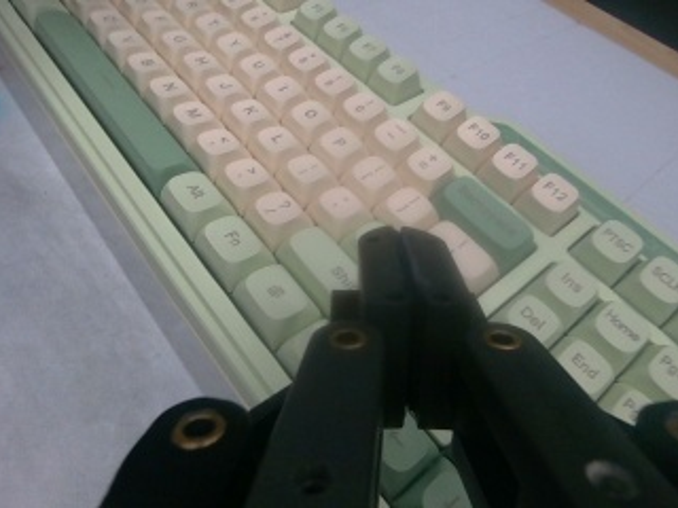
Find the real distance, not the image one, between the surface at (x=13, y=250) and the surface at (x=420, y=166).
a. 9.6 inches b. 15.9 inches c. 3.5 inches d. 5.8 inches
d
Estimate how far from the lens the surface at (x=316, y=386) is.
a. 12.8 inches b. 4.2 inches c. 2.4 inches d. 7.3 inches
c
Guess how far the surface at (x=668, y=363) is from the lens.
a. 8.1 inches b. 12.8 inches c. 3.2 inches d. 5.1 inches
d
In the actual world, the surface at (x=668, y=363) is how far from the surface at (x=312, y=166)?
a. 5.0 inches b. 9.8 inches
a
